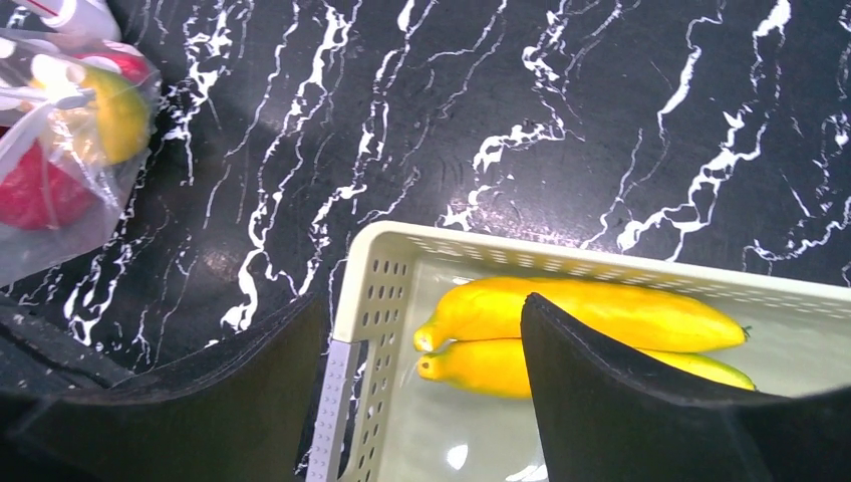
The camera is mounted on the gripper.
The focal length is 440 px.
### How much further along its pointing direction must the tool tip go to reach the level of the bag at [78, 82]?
~18.3 centimetres

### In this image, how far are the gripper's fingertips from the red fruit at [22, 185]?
~27.2 centimetres

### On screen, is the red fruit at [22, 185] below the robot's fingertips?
no

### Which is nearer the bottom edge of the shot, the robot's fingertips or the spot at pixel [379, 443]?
the spot at pixel [379, 443]

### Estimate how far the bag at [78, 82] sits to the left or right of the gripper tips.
22.2 centimetres to the left

